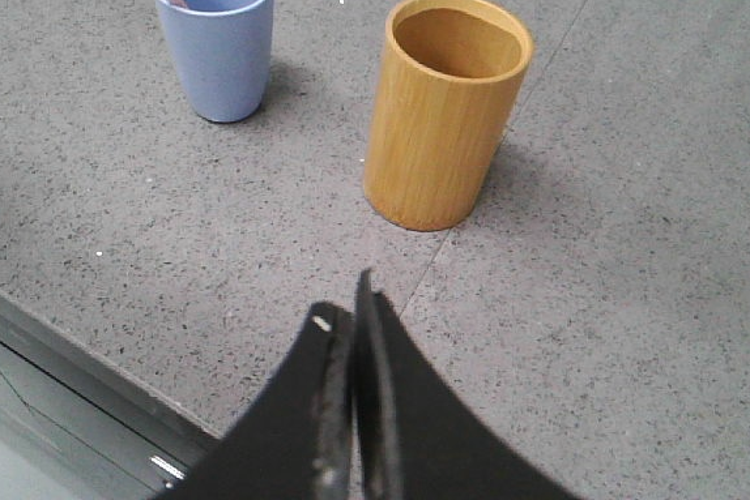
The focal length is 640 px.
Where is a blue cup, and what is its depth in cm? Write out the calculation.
Position in the image: (217, 37)
Opposite edges: (165, 34), (271, 34)
Apparent size = 271 - 165 = 106 px
Physical size: about 6.8 cm
Depth = focal length * physical size / apparent size = 640 * 6.8 / 106 = 41.1 cm
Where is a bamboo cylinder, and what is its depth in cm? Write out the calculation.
Position in the image: (457, 52)
Opposite edges: (377, 88), (501, 135)
Apparent size = sqrt((501 - 377)^2 + (135 - 88)^2) = 133 px
Physical size: about 7.6 cm
Depth = focal length * physical size / apparent size = 640 * 7.6 / 133 = 36.6 cm
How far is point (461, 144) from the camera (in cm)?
36.1
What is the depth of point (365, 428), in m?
0.096
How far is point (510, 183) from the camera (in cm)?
46.0
